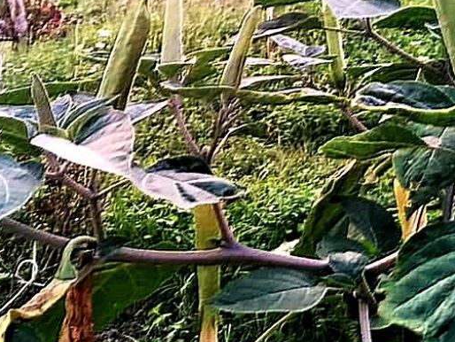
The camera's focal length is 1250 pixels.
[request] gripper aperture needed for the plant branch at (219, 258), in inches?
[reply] Maybe 0.5 inches.
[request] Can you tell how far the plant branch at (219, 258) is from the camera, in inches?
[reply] Roughly 34.9 inches from the viewpoint.
